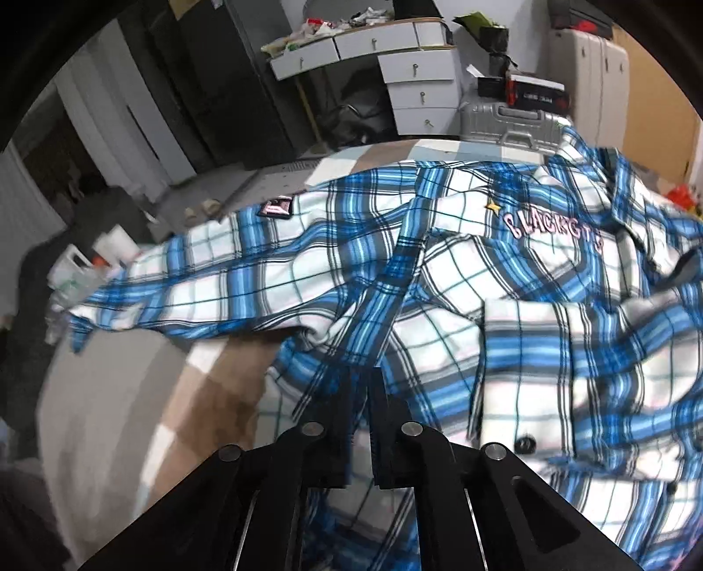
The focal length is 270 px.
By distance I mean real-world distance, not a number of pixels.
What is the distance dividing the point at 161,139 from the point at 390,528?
282.2 centimetres

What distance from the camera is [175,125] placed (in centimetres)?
145.4

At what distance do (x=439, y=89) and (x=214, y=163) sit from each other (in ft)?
5.800

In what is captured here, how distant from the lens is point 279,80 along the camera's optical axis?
1.150 m

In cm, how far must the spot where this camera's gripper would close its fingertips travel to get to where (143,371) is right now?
19.4

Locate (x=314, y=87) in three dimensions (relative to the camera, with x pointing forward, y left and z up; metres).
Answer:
(1.332, 0.297, 1.430)

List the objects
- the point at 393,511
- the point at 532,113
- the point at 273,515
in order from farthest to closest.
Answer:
the point at 532,113
the point at 393,511
the point at 273,515

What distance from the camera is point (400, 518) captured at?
9.7 centimetres

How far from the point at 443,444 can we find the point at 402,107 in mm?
1414

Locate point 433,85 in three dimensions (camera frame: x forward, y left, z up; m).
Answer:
(0.893, -0.329, 0.995)

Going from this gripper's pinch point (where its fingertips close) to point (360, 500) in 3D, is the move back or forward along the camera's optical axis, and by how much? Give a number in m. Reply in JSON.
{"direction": "back", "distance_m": 0.022}

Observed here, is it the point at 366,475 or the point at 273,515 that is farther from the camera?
the point at 366,475

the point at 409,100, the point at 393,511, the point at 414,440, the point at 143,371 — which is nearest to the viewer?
the point at 414,440

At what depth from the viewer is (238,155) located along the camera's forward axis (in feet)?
5.240

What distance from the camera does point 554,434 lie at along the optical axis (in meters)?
0.098

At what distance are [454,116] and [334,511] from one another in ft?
4.532

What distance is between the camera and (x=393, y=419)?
8.9 centimetres

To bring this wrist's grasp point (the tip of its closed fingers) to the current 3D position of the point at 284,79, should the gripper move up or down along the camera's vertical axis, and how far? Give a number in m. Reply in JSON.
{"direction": "up", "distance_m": 1.378}

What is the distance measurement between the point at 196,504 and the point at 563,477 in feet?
0.493

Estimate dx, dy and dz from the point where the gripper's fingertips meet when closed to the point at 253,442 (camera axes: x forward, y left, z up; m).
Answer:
(0.004, 0.062, -0.042)

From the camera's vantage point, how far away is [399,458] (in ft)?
0.236

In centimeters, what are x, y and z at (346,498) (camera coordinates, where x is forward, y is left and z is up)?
(10.9, 0.7, -9.5)

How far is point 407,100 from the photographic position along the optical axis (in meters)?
1.004

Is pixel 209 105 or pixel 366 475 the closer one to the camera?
pixel 366 475

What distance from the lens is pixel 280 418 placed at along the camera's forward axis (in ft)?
0.452

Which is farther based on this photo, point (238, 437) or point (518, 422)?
point (238, 437)
